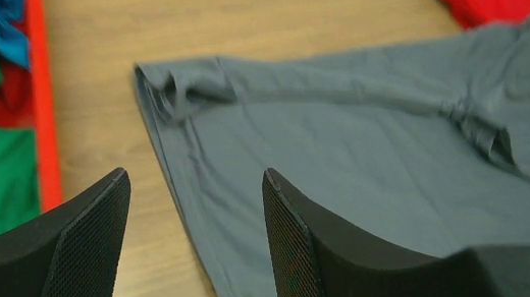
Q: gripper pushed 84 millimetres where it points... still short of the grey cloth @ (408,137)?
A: Yes
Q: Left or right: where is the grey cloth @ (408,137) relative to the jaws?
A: Right
